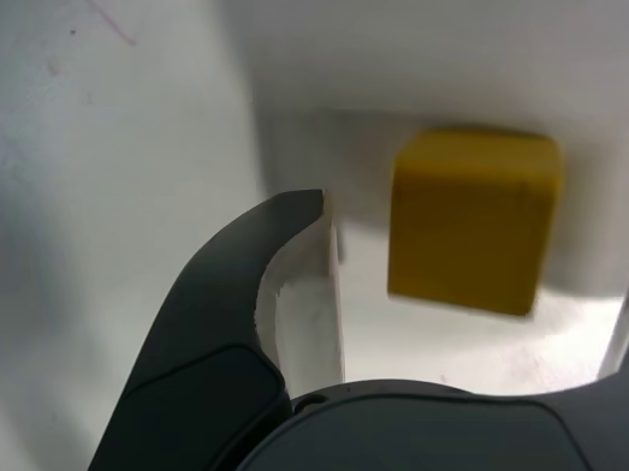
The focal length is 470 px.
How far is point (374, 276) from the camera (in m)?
0.179
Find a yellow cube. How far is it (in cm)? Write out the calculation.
Position in the image: (474, 221)
Edge pixels: (391, 203), (551, 230)
Span in pixels = sqrt((551 - 391)**2 + (230 - 203)**2) = 162 px
Real span ~ 4.0 cm
Distance = focal length * real span / span in pixels = 470 * 4.0 / 162 = 11.6 cm
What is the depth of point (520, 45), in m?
0.127
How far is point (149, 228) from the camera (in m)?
0.207
